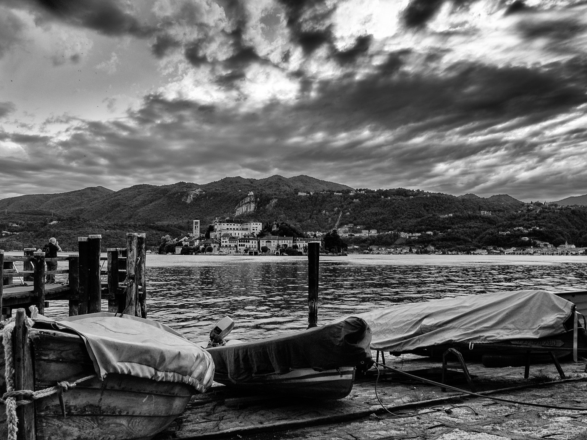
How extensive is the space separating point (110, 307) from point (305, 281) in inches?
1305

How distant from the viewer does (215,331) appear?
895cm

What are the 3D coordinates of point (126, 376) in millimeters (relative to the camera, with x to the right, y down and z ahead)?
(-1547, 1466, 4196)

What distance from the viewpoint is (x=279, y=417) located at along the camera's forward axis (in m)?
6.45

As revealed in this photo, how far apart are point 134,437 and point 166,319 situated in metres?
18.0

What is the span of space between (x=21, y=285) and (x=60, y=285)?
2.73 metres

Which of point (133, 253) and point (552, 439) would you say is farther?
point (133, 253)

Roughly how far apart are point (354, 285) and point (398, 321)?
108 ft

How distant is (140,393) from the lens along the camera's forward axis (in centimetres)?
448

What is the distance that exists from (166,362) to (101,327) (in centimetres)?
102

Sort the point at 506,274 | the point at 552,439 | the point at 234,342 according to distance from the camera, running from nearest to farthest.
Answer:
the point at 552,439
the point at 234,342
the point at 506,274

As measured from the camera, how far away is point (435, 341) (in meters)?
8.11

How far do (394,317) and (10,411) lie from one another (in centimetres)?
707

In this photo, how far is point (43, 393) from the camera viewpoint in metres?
3.61

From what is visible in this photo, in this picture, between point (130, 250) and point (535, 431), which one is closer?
point (535, 431)

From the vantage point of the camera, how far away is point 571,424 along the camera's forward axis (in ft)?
18.1

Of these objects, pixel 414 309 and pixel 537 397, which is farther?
pixel 414 309

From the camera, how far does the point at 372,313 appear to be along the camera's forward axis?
9.64 metres

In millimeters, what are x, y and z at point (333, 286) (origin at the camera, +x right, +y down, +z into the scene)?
(3675, 6098, 40078)

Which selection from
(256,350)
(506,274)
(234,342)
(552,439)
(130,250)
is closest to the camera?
(552,439)

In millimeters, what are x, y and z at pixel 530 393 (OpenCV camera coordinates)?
(4109, 3023, 7384)

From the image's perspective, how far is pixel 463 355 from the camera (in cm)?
973

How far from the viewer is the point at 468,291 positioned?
32.7 metres
